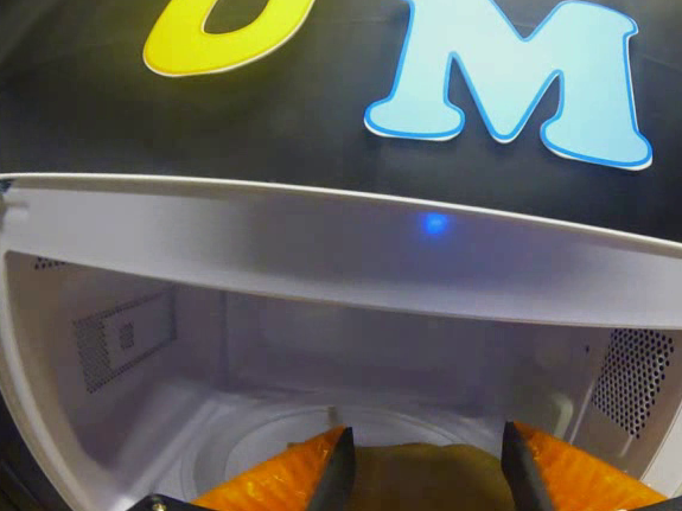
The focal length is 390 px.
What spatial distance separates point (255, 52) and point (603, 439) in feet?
1.865

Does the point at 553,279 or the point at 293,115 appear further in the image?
the point at 293,115

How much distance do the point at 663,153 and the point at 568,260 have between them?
0.476 meters

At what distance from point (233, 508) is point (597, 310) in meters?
0.119

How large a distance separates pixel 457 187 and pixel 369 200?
35.0 cm

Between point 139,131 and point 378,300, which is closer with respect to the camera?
point 378,300

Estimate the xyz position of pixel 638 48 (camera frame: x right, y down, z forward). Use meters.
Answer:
(0.392, -0.359, 0.354)

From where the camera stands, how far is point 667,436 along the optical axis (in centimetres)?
9.6

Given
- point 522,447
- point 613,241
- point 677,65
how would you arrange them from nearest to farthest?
1. point 613,241
2. point 522,447
3. point 677,65

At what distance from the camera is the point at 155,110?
475mm

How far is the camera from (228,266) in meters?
0.099

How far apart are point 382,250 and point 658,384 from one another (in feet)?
0.427

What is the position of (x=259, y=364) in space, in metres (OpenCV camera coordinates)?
(-0.088, 0.125, 0.379)

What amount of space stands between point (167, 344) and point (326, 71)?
1.264ft

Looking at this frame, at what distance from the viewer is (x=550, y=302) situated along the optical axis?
90 mm

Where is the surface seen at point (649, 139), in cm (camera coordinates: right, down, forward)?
(38.3, -18.6, 36.4)

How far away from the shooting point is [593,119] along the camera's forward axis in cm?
37.5

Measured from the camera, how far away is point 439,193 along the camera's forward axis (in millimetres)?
417

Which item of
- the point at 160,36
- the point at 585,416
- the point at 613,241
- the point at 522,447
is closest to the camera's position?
the point at 613,241

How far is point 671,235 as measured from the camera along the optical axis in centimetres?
37.5

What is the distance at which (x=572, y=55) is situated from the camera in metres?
0.374

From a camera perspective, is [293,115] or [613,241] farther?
[293,115]

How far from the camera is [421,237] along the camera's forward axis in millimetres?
91
